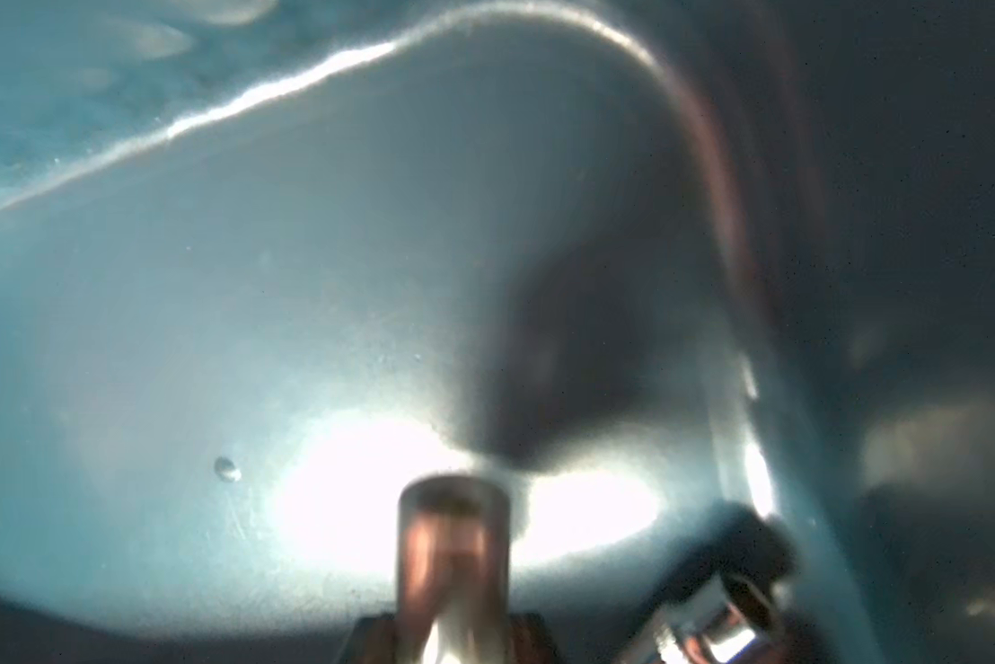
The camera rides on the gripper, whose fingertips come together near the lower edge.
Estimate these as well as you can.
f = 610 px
how much distance between gripper fingers and the long chrome cylindrical socket at column 454, row 510
Give it in m. No need to be exact.
~0.03 meters

